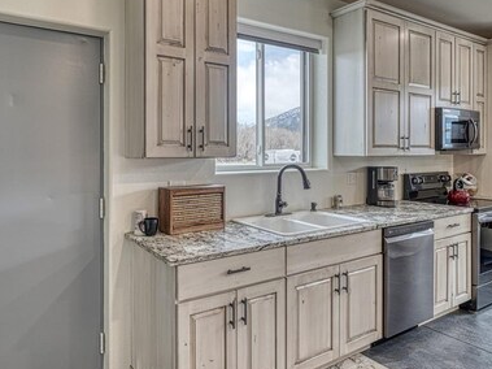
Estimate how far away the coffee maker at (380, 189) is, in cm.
323.4
